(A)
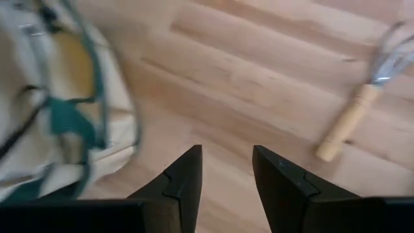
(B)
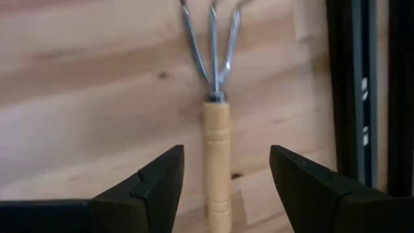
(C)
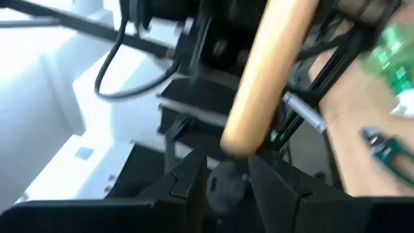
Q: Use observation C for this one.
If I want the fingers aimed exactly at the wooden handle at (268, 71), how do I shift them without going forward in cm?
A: right: 1.2; up: 4.4
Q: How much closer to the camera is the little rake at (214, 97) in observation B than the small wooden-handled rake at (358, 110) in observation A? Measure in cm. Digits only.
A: 8.8
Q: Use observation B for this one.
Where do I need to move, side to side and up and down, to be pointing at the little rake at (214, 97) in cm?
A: left: 0.8; up: 1.8
